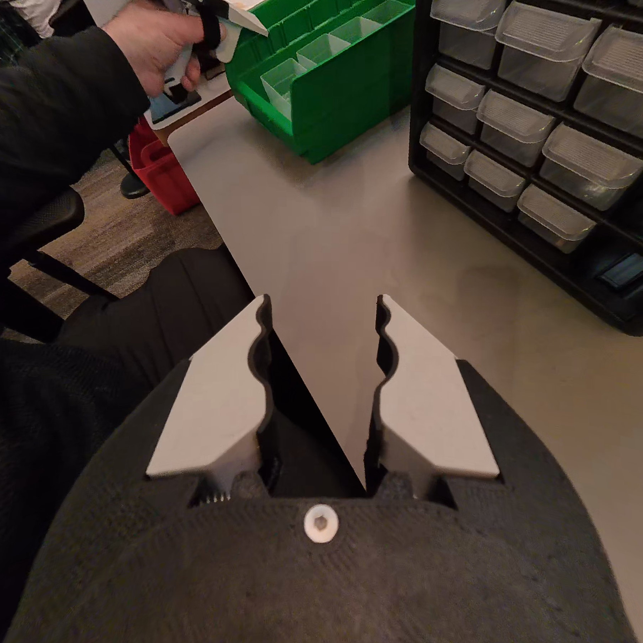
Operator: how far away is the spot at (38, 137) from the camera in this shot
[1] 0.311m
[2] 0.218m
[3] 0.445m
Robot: 1
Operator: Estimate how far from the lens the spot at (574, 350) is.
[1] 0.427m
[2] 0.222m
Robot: 2
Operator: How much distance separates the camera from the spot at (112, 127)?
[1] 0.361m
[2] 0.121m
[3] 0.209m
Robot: 1
